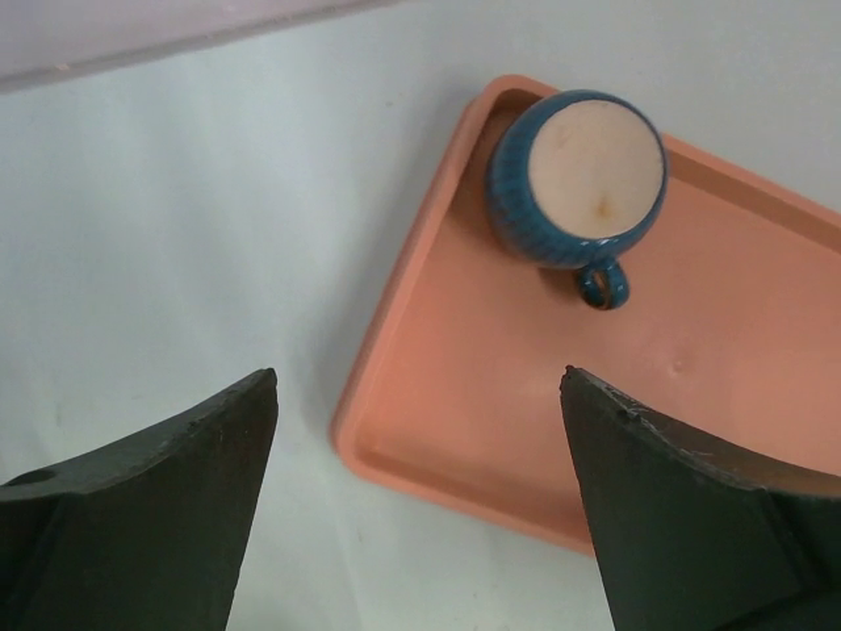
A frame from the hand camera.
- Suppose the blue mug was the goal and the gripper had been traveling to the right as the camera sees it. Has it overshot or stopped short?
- stopped short
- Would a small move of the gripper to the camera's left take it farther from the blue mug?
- yes
